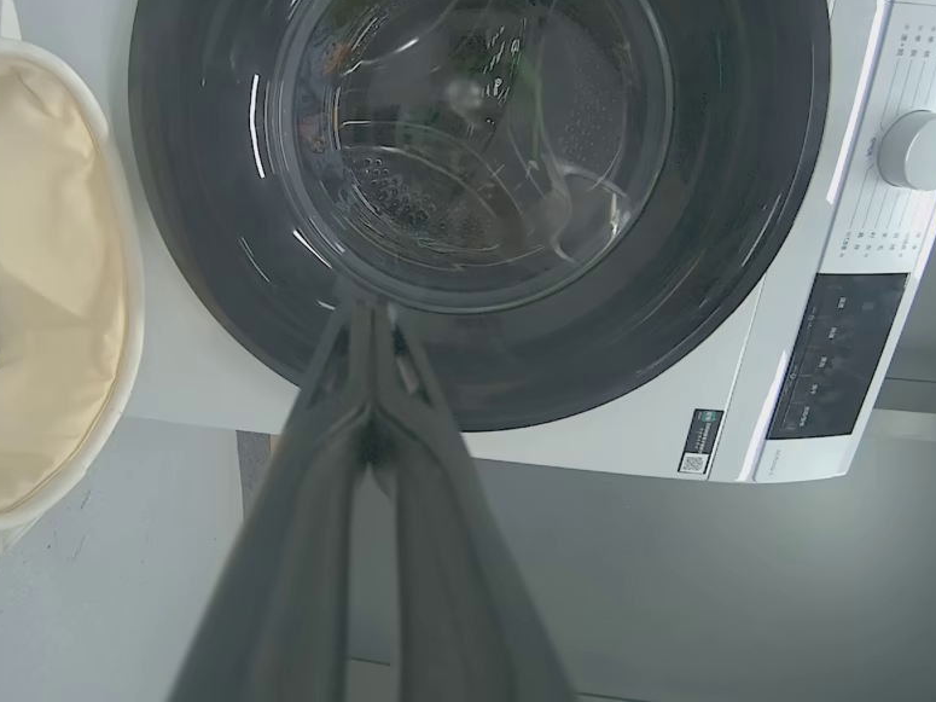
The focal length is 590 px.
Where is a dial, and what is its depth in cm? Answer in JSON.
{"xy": [919, 149], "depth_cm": 36.2}
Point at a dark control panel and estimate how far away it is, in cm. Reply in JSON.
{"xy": [831, 351], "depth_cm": 44.0}
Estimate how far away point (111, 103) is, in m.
0.50
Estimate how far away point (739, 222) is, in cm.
42.2
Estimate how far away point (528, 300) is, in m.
0.51
